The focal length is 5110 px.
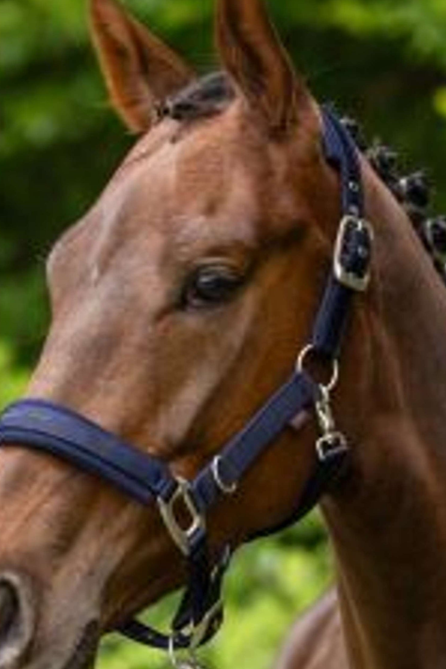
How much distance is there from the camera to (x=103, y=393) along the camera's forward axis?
18.9 feet

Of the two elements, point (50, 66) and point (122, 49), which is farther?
point (50, 66)

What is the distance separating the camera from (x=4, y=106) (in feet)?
57.3

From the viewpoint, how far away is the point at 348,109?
54.3 ft

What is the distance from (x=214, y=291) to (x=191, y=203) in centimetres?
12

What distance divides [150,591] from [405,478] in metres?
0.49

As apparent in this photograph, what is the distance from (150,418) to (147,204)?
0.28 metres

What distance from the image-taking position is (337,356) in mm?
6144

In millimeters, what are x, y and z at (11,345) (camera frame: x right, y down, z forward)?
(-718, 38, 17398)

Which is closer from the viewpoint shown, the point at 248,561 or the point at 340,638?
the point at 340,638

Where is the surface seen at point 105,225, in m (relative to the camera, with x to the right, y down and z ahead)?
(-0.14, -0.13, 5.98)

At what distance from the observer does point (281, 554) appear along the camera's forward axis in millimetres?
13742

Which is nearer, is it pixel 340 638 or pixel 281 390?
pixel 281 390

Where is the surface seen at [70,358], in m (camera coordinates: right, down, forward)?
(-0.17, 0.03, 5.79)

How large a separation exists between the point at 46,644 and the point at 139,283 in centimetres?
46

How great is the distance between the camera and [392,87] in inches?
710

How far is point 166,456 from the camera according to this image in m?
5.86

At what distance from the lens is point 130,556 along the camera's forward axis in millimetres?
5838

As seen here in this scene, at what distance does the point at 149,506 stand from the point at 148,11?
10.4 meters

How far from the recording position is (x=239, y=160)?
239 inches

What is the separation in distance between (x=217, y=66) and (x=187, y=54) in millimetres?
10629

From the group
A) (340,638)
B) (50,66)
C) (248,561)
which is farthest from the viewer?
(50,66)

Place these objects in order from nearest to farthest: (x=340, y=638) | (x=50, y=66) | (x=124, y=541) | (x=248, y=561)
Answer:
(x=124, y=541), (x=340, y=638), (x=248, y=561), (x=50, y=66)
